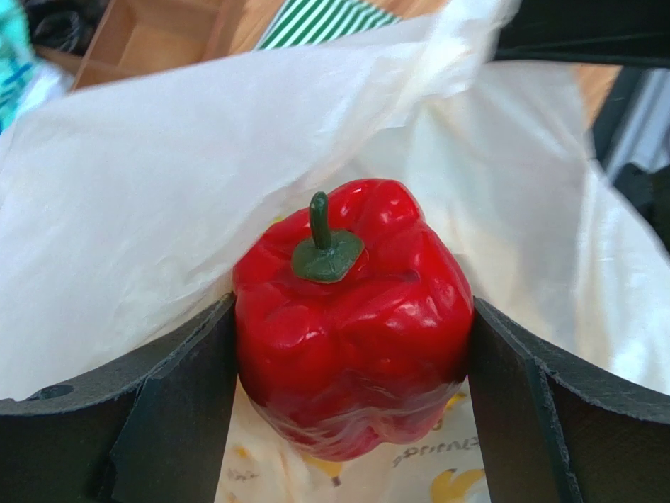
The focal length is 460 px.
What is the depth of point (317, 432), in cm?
12.2
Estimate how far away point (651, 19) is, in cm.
14.0
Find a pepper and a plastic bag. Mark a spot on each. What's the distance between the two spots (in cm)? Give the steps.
Pepper: pixel (356, 305), depth: about 10.9 cm
Plastic bag: pixel (70, 298), depth: about 17.9 cm
Offset across the image: about 11.3 cm
Depth offset = 17.9 - 10.9 = 7.0 cm
Distance = sqrt(offset across the image^2 + depth offset^2) = sqrt(11.3^2 + 7.0^2) = 13.3 cm
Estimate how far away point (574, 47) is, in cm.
15.1
